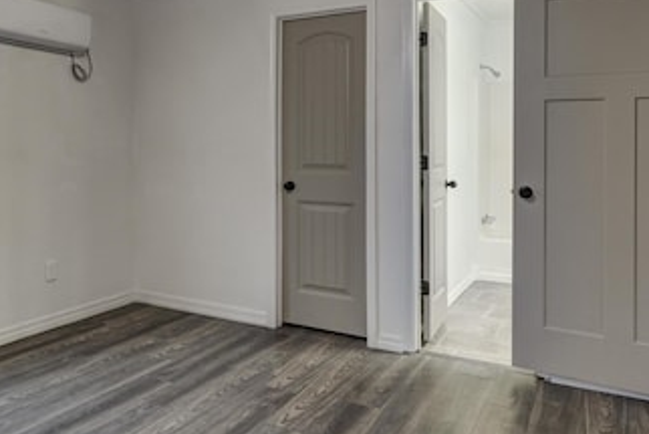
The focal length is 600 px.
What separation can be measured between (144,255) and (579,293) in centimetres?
284

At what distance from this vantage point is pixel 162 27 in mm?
4235

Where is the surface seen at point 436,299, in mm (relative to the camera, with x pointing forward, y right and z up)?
(4095, 663, -503)

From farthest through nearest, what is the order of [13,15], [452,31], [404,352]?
[452,31]
[404,352]
[13,15]

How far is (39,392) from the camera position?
2803mm

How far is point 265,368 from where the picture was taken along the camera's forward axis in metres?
3.36

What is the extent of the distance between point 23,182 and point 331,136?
196cm

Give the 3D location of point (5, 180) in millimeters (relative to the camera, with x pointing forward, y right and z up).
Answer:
(3332, -1915, 209)

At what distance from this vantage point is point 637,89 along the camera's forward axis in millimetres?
3097

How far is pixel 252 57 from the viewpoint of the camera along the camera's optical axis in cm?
398

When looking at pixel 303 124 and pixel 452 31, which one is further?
pixel 452 31

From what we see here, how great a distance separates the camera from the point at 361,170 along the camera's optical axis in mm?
3819

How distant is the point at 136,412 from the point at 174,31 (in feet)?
8.87

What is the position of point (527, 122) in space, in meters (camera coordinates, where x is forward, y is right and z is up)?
(3.29, 0.99, 0.50)

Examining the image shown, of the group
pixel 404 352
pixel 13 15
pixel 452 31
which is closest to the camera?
pixel 13 15

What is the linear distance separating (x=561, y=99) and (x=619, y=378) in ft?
4.41

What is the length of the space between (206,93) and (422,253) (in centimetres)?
179

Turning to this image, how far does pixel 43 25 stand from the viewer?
334 centimetres

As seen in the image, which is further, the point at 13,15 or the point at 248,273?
the point at 248,273

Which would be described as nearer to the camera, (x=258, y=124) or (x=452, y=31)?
(x=258, y=124)

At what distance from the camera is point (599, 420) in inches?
119

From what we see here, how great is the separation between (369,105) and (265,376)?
167 cm

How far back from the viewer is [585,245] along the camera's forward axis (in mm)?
3261
